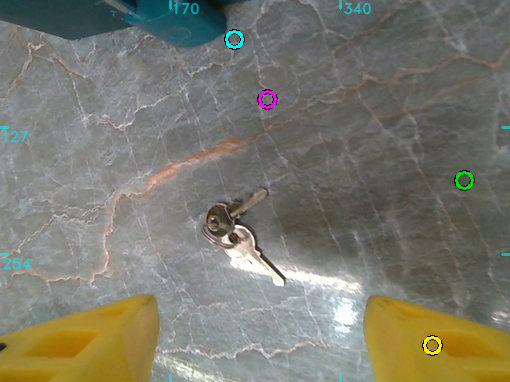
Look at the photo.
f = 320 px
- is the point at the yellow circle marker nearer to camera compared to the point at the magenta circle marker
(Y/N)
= Y
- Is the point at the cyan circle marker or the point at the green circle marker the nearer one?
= point at the green circle marker
